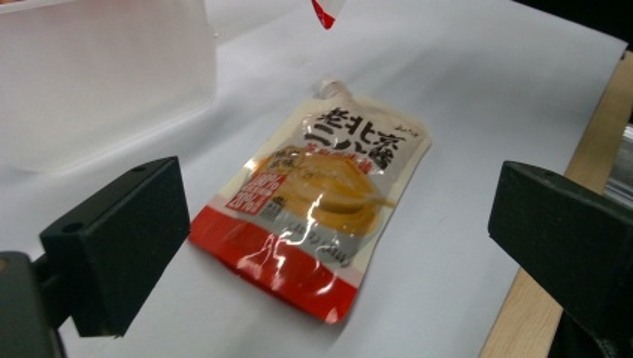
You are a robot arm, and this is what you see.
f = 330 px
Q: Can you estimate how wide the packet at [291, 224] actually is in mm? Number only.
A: 90
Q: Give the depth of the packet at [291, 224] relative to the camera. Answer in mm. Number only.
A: 157
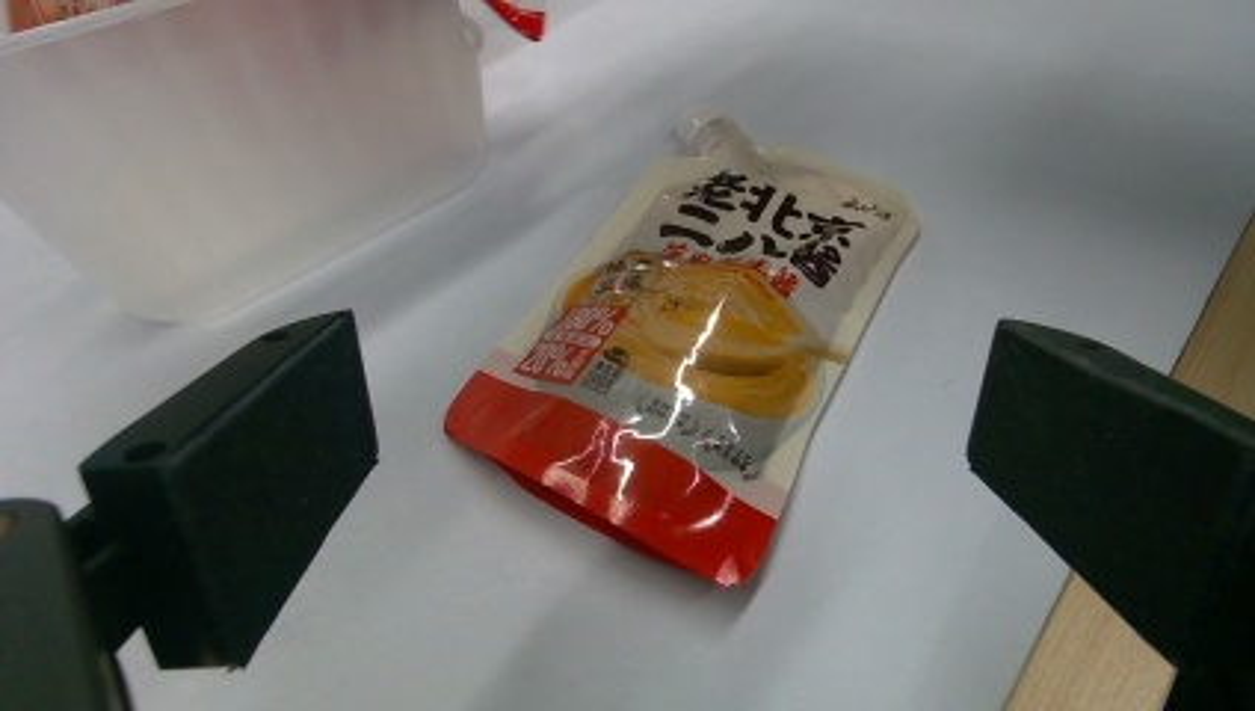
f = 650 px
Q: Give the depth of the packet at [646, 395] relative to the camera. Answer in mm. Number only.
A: 161
